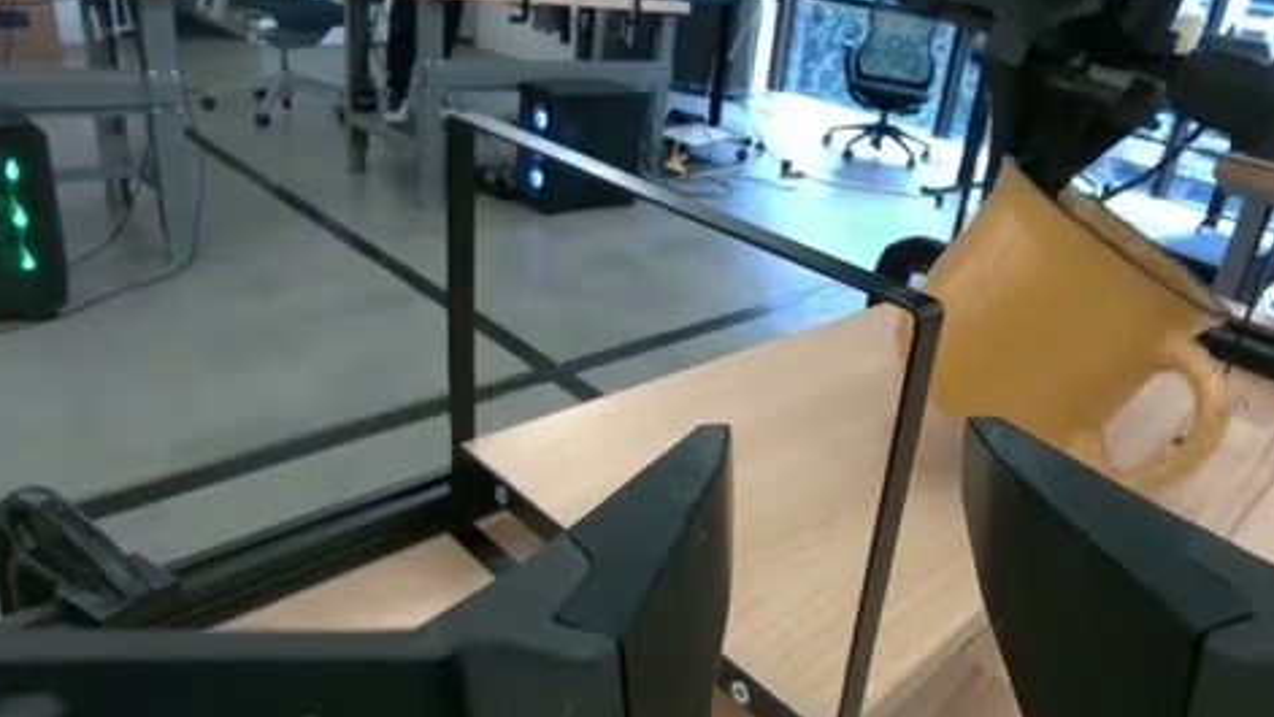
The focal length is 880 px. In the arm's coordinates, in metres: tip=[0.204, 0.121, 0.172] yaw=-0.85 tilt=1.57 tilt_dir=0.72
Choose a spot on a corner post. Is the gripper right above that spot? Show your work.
Corner post: at (896, 485)
Spot straight below the gripper: below the image
Offset right in the image: about 0.034 m
Offset up in the image: about 0.094 m
Image right, in the arm's axes = (cos(yaw), sin(yaw)) = (cos(-0.85), sin(-0.85)) = (0.660, -0.751)
Image up, in the arm's axes = (-sin(yaw), cos(yaw)) = (0.751, 0.660)
Move = offset right * image right + offset up * image up = 0.034 * (0.660, -0.751) + 0.094 * (0.751, 0.660) = (0.093, 0.037) m
New position = tip + move = (0.204, 0.121) + (0.093, 0.037) = (0.297, 0.158) m
Distance to move = sqrt(0.093^2 + 0.037^2) = 0.100 m
Lined up (within 0.02 m)? 0.100 >= 0.02, so no
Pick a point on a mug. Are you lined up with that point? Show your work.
Mug: at (1064, 339)
Spot straight below the gripper: below the image
Offset right in the image: about 0.126 m
Offset up in the image: about 0.238 m
Image right, in the arm's axes = (cos(yaw), sin(yaw)) = (cos(-0.85), sin(-0.85)) = (0.660, -0.751)
Image up, in the arm's axes = (-sin(yaw), cos(yaw)) = (0.751, 0.660)
Move = offset right * image right + offset up * image up = 0.126 * (0.660, -0.751) + 0.238 * (0.751, 0.660) = (0.262, 0.062) m
New position = tip + move = (0.204, 0.121) + (0.262, 0.062) = (0.466, 0.183) m
Distance to move = sqrt(0.262^2 + 0.062^2) = 0.269 m
Lined up (within 0.02 m)? 0.269 >= 0.02, so no
